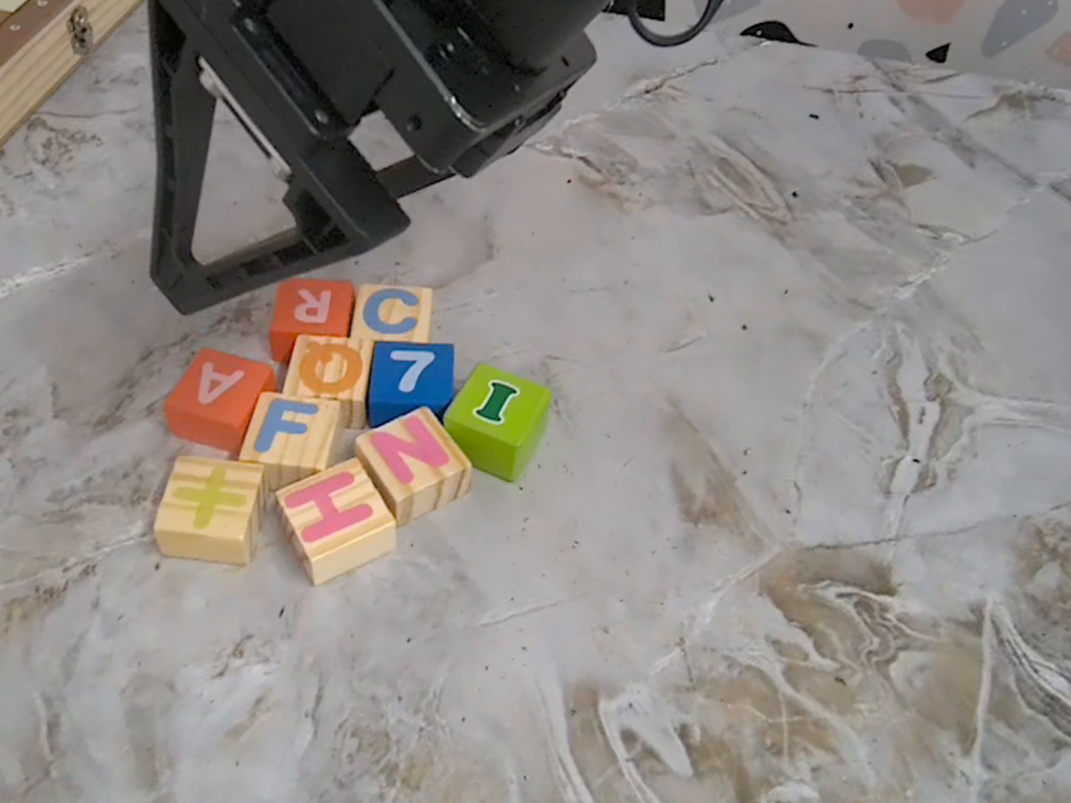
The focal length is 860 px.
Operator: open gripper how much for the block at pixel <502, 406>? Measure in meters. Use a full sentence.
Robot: The width of the block at pixel <502, 406> is 0.032 m.
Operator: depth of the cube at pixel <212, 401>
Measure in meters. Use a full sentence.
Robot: The z-distance from the camera to the cube at pixel <212, 401> is 0.301 m.
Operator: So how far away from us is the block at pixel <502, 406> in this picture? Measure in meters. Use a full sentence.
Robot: The distance between the camera and the block at pixel <502, 406> comes out to 0.296 m.
